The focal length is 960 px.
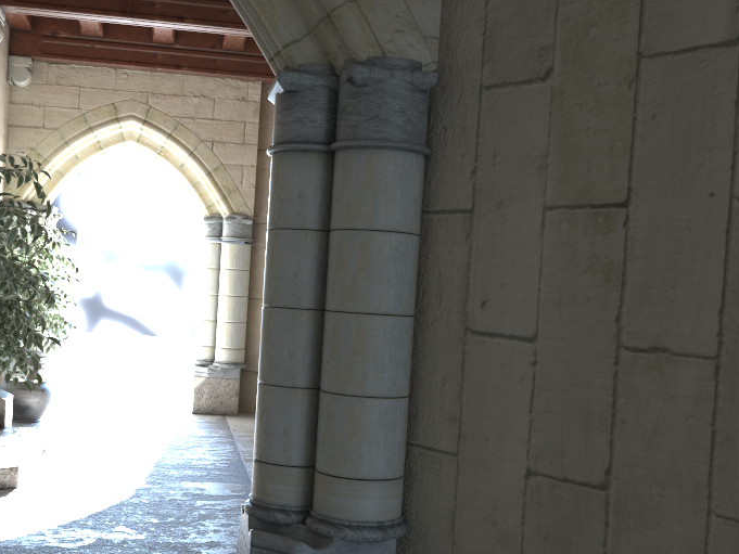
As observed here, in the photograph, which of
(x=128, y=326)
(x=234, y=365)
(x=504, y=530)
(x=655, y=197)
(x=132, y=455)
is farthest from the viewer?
(x=128, y=326)

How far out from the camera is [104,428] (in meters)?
7.07

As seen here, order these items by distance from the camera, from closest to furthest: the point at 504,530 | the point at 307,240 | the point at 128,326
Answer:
the point at 504,530, the point at 307,240, the point at 128,326

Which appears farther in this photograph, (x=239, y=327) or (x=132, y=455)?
(x=239, y=327)

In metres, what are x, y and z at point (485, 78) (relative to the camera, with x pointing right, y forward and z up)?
(0.32, 2.70, 0.54)

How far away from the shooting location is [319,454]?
8.97 ft

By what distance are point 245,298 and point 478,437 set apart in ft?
19.6

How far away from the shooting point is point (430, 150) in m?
2.78

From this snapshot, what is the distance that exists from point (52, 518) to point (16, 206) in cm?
437

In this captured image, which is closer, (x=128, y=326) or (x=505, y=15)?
(x=505, y=15)

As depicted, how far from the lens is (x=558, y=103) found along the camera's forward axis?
250cm

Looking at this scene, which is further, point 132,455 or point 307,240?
point 132,455

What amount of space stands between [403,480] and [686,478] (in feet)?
2.84

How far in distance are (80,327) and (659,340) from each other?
27.9 ft

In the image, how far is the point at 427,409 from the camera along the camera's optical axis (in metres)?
2.78

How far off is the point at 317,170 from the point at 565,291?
0.82 metres

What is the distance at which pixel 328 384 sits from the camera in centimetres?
272

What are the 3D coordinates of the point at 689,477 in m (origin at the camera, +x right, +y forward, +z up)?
(0.70, 2.15, -0.44)

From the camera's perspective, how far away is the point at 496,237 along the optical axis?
2626mm

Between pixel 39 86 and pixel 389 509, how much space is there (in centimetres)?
649

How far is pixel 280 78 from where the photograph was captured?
9.13 ft

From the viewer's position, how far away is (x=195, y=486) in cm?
523

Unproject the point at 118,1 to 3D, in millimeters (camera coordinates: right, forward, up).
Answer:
(-1731, 6641, 1901)
